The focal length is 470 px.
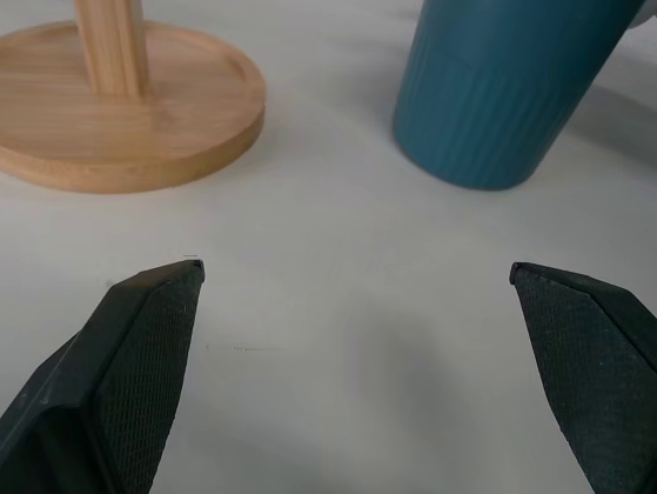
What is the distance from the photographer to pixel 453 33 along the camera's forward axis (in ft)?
0.560

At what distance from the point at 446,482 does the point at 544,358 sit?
0.048 m

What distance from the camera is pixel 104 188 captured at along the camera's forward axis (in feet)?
0.556

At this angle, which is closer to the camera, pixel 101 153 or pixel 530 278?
pixel 530 278

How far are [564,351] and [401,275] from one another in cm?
8.5

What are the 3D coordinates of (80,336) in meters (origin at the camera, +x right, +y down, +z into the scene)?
(-0.036, 0.013, 0.066)

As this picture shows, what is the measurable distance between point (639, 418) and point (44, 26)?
0.889 feet

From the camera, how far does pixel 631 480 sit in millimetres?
65

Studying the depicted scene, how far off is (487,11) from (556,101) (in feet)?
0.149

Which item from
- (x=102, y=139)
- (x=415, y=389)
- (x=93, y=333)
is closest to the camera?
(x=93, y=333)

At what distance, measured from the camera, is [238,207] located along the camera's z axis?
0.181m

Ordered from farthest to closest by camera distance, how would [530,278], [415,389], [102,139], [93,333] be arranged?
1. [102,139]
2. [415,389]
3. [530,278]
4. [93,333]

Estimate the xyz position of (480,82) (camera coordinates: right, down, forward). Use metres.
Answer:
(0.058, -0.062, 0.175)

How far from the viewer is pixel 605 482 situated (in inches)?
2.76

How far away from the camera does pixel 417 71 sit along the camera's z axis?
19.6cm

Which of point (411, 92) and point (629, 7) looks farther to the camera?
point (411, 92)

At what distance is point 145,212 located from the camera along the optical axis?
0.170m

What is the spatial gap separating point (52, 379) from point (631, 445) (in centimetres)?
8.0

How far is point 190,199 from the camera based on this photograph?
178mm

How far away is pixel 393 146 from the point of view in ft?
0.736

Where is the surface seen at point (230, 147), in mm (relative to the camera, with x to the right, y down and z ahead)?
(-40, -41, 191)

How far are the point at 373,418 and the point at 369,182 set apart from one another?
0.108 meters

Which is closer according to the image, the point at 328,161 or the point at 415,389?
the point at 415,389
